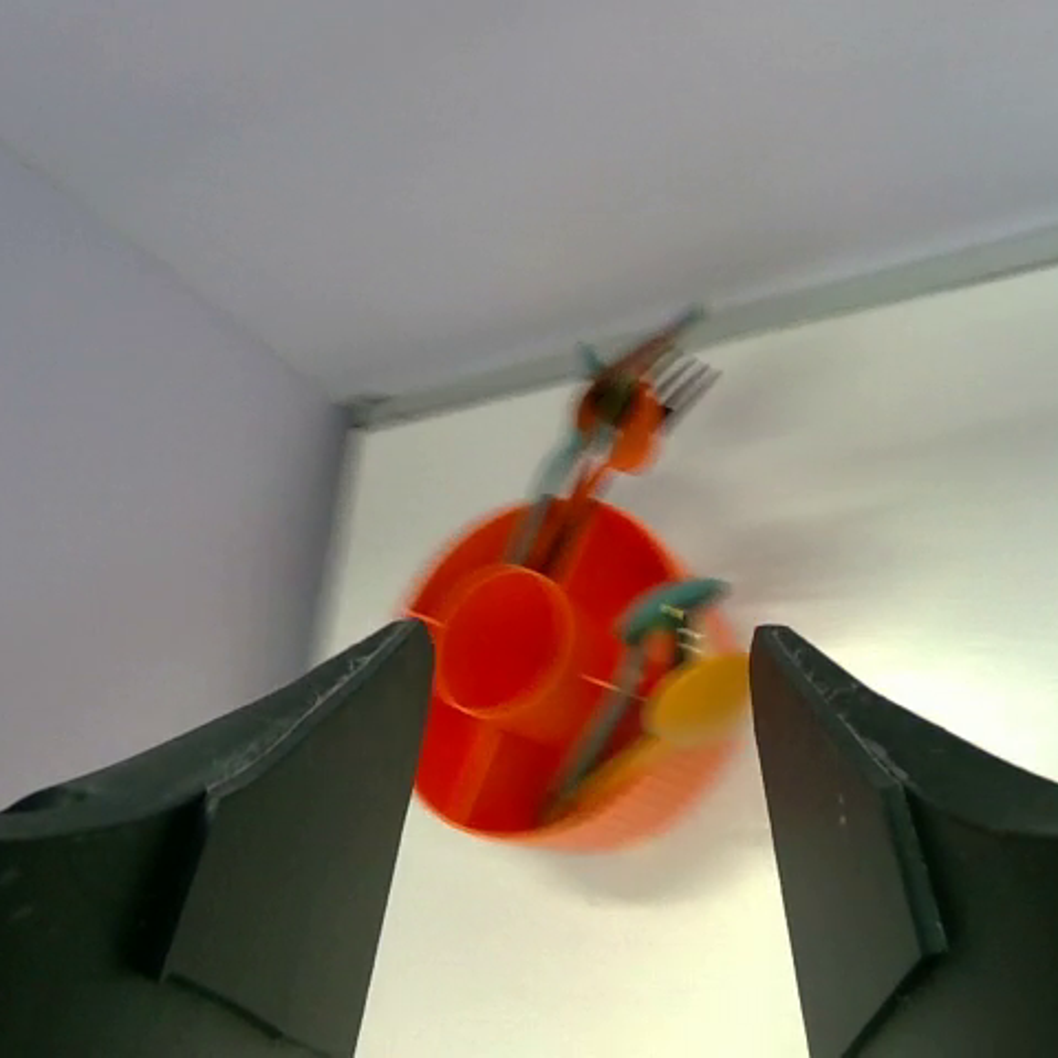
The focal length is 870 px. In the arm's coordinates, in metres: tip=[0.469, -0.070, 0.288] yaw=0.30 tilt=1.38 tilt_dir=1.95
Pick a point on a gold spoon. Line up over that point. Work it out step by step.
Gold spoon: at (697, 697)
Where the gripper would land: (839, 853)
Error right in the picture ≈ -0.036 m
Error up in the picture ≈ 0.049 m
Picture right, in the arm's axes = (cos(yaw), sin(yaw)) = (cos(0.30), sin(0.30)) = (0.955, 0.296)
Picture up, in the arm's axes = (-sin(yaw), cos(yaw)) = (-0.296, 0.955)
Move = error right × picture right + error up × picture up = -0.036 × (0.955, 0.296) + 0.049 × (-0.296, 0.955) = (-0.049, 0.036) m
Target = tip + move = (0.469, -0.070) + (-0.049, 0.036) = (0.420, -0.034) m
Length of the move = √((-0.049)² + 0.036²) = 0.061 m
Lined up before moving (within 0.02 m)? 0.061 ≥ 0.02, so no
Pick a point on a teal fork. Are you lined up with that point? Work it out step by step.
Teal fork: at (653, 629)
Where the gripper would land: (839, 853)
Error right in the picture ≈ -0.051 m
Error up in the picture ≈ 0.076 m
Picture right, in the arm's axes = (cos(yaw), sin(yaw)) = (cos(0.30), sin(0.30)) = (0.955, 0.296)
Picture up, in the arm's axes = (-sin(yaw), cos(yaw)) = (-0.296, 0.955)
Move = error right × picture right + error up × picture up = -0.051 × (0.955, 0.296) + 0.076 × (-0.296, 0.955) = (-0.071, 0.057) m
Target = tip + move = (0.469, -0.070) + (-0.071, 0.057) = (0.398, -0.013) m
Length of the move = √((-0.071)² + 0.057²) = 0.091 m
Lined up (within 0.02 m)? 0.091 ≥ 0.02, so no
